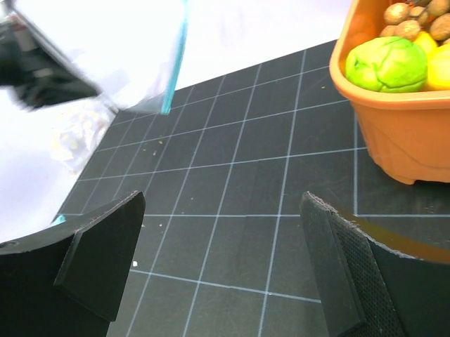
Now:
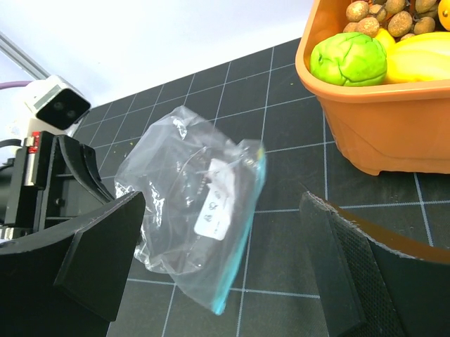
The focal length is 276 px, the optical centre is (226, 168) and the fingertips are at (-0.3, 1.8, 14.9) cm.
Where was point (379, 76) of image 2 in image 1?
[418, 83]
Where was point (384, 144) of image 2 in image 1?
[420, 152]
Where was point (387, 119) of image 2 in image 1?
[424, 126]
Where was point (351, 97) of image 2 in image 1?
[387, 104]
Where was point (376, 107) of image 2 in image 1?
[413, 115]
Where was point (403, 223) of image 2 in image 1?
[438, 236]
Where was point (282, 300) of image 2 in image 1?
[306, 306]
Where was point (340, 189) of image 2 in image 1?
[371, 197]
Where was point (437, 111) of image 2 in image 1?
out of view
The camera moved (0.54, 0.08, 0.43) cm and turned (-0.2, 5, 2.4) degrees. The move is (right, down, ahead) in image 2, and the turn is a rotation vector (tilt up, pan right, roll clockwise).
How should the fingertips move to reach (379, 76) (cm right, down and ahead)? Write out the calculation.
Same point in image 1: (418, 83)
Lens distortion: small
Corrected for the turn = (418, 83) rotated by (0.2, -5, -2.4) degrees = (381, 79)
Parallax in y = 79 - 76 = 3 px, too small to triangulate
Estimated depth ~ 25.2 cm
Right of the camera ~ 14.2 cm
Down from the camera ~ -8.4 cm
From the fingertips = (right, down, depth) - fingertips = (14.2, -8.4, 25.2) - (-0.3, 1.8, 14.9) = (14.5, -10.2, 10.3) cm
If I closed now, would that point be between the fingertips? no
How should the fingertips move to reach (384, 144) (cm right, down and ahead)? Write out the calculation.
Same point in image 1: (420, 152)
Lens distortion: small
Corrected for the turn = (420, 152) rotated by (0.2, -5, -2.4) degrees = (385, 145)
Parallax in x = 385 - 384 = 1 px, too small to triangulate
Estimated depth ~ 27.6 cm
Right of the camera ~ 16.0 cm
Down from the camera ~ -2.4 cm
From the fingertips = (right, down, depth) - fingertips = (16.0, -2.4, 27.6) - (-0.3, 1.8, 14.9) = (16.3, -4.2, 12.7) cm
If I closed now, would that point be between the fingertips? no
